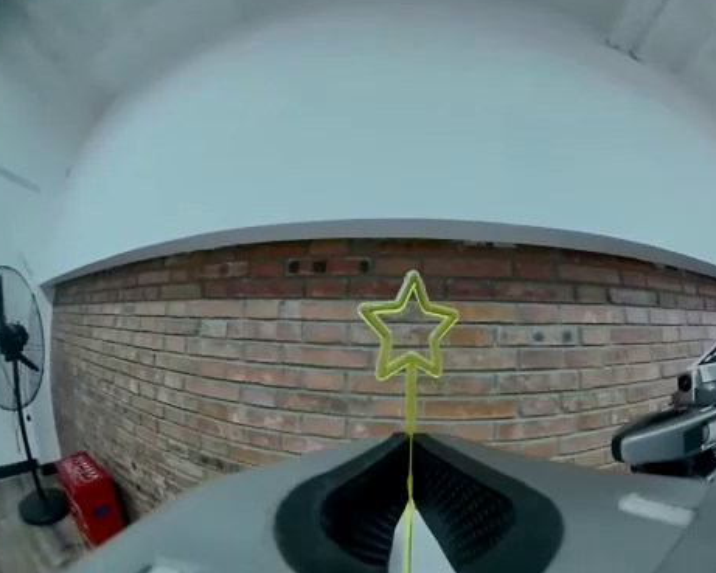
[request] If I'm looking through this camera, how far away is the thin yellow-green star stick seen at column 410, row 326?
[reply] 535 mm
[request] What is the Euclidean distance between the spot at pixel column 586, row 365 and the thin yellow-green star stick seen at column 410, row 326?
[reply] 485 mm
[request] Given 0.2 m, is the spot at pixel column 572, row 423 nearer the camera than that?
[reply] no
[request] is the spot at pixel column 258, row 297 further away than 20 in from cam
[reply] yes
